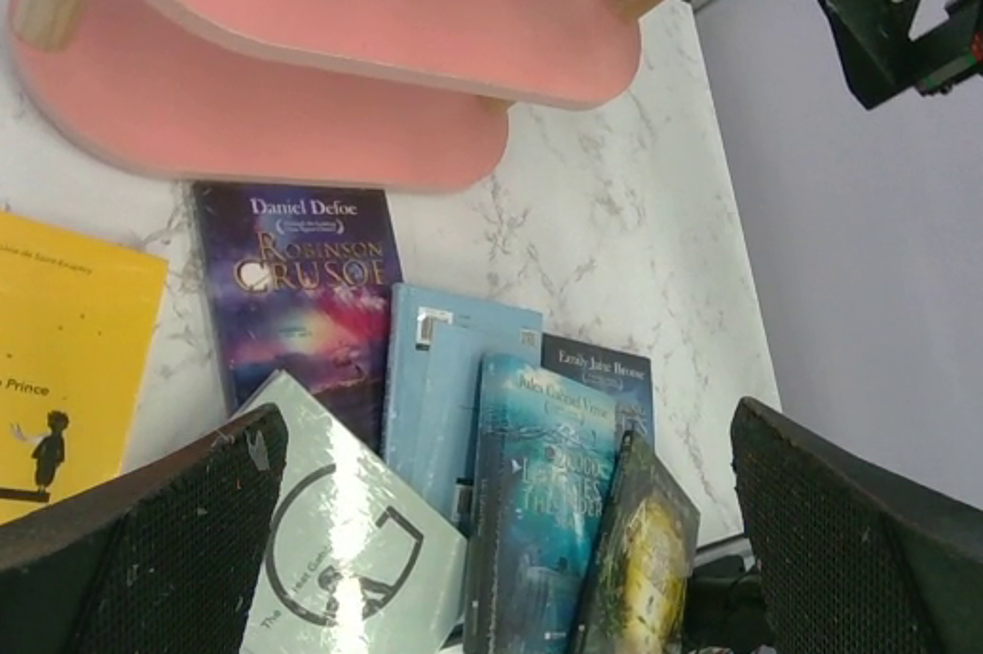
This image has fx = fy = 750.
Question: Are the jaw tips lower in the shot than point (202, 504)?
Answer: Nope

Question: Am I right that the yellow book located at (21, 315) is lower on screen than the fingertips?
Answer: Nope

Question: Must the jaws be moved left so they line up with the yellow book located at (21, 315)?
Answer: Yep

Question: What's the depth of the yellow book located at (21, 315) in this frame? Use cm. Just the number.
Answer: 42.7

